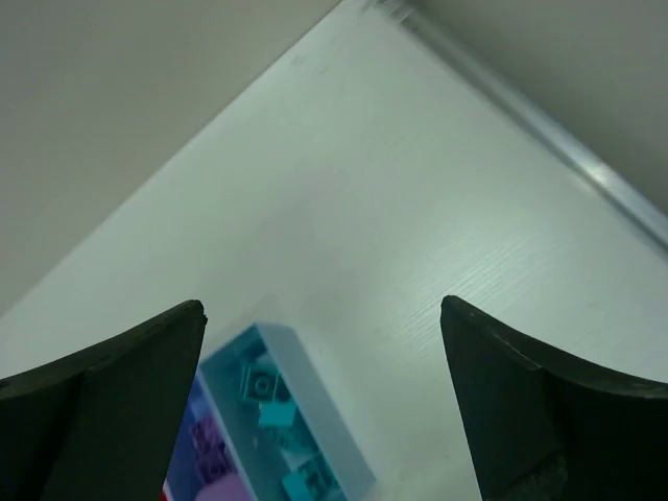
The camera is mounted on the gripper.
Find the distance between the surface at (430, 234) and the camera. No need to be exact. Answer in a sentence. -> The surface at (430, 234) lies at roughly 40 cm from the camera.
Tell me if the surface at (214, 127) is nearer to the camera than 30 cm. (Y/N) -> N
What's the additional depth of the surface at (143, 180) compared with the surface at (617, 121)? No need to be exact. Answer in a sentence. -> The depth of the surface at (143, 180) exceeds that of the surface at (617, 121) by 19 cm.
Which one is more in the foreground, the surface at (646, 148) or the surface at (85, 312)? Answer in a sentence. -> From the camera's viewpoint, the closer of the surface at (646, 148) and the surface at (85, 312) is the surface at (646, 148).
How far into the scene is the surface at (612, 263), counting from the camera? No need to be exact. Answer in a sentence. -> The surface at (612, 263) is at a depth of 34 cm.
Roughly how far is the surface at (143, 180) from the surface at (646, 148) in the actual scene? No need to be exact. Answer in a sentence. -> The distance from the surface at (143, 180) to the surface at (646, 148) is 54 cm.
